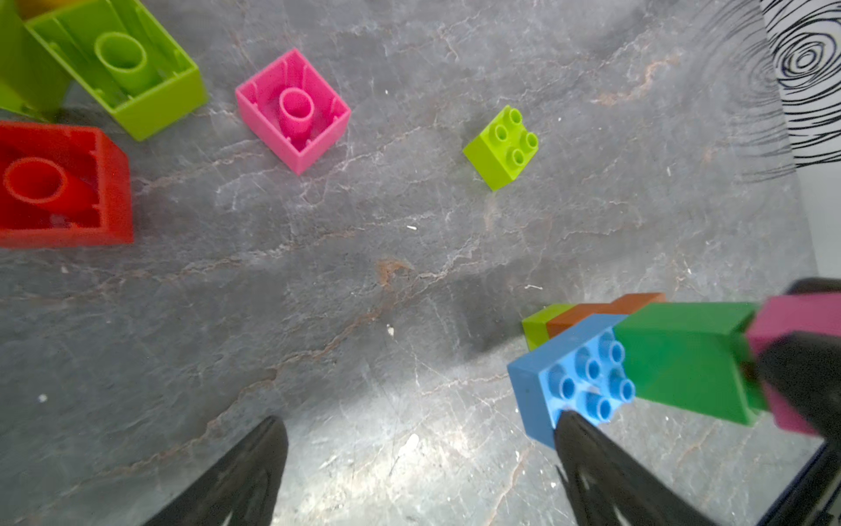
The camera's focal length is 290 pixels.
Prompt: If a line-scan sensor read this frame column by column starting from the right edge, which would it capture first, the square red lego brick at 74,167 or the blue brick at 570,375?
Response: the blue brick

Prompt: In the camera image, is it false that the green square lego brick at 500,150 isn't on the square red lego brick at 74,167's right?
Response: yes

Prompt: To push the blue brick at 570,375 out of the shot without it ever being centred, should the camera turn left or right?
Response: left

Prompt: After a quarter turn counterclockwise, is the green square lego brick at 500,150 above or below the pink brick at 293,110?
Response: above

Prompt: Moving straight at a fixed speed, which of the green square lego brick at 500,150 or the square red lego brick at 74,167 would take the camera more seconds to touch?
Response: the green square lego brick

